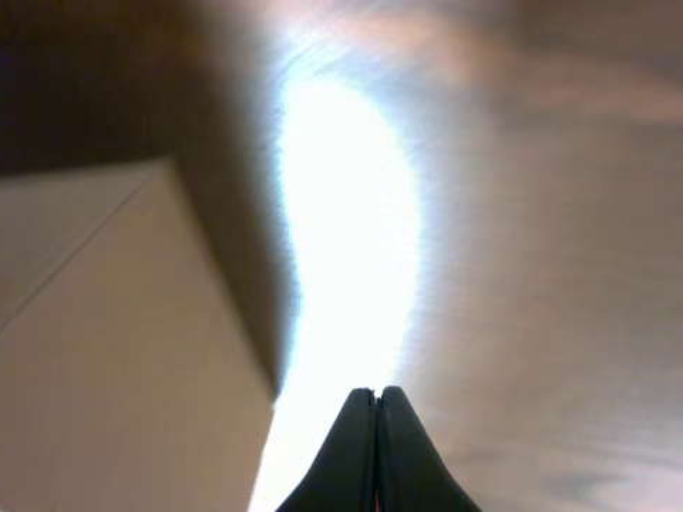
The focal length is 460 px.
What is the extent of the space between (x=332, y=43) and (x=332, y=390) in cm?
15.3

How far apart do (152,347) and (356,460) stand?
9.5cm

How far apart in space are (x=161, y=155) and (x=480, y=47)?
0.103 meters

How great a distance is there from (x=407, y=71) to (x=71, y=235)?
9.8 centimetres

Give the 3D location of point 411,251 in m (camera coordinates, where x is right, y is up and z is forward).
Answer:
(0.025, 0.002, 0.163)

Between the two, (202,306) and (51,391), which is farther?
(202,306)

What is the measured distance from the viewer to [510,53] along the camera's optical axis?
11.8 centimetres

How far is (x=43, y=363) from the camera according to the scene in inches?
4.10

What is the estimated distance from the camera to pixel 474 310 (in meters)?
0.176

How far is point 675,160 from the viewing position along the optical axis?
0.129m

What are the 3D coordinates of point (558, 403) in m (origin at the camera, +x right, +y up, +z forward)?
(0.099, -0.067, 0.203)

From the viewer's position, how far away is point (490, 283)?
0.167 m

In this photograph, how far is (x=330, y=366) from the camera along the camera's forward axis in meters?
0.208

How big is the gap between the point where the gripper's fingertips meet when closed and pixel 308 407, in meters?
0.143

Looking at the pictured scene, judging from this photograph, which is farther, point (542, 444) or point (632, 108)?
point (542, 444)

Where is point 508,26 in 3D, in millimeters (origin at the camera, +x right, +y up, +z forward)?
(43, 59, 115)

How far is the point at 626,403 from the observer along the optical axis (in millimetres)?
198

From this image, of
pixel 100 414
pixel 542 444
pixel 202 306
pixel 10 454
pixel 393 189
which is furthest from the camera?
pixel 542 444

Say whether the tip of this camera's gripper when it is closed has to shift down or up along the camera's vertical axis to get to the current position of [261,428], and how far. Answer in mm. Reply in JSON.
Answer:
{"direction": "down", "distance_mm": 46}

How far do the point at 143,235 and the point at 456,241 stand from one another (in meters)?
0.100

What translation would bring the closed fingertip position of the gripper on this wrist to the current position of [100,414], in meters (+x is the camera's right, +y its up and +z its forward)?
(-0.067, -0.005, 0.025)

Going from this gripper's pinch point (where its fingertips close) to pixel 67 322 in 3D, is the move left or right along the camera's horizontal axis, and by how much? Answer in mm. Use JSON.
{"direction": "left", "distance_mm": 70}

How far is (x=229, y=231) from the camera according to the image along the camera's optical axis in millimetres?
169

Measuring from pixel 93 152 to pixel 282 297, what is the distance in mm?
82

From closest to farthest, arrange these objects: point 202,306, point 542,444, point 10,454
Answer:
point 10,454, point 202,306, point 542,444

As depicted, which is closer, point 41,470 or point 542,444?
point 41,470

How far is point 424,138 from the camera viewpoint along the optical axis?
13.7 centimetres
